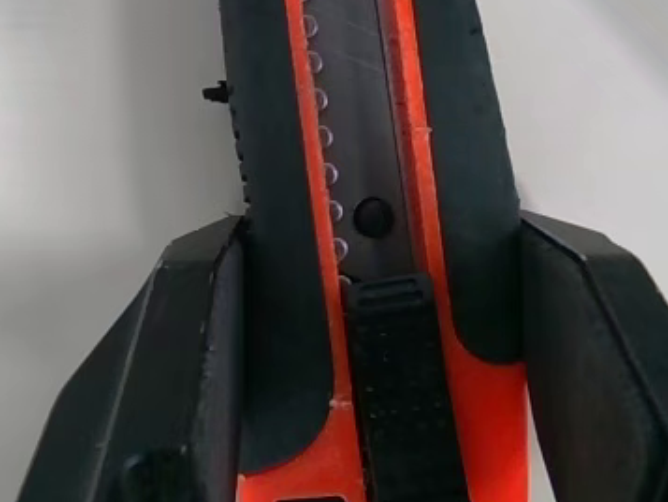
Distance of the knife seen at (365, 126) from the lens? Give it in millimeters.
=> 94 millimeters
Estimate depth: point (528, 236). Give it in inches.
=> 3.6 inches
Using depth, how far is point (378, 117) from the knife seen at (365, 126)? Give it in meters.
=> 0.002 meters
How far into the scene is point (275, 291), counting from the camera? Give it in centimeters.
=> 9.0 centimeters
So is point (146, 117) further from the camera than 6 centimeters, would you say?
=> yes
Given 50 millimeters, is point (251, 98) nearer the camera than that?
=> no
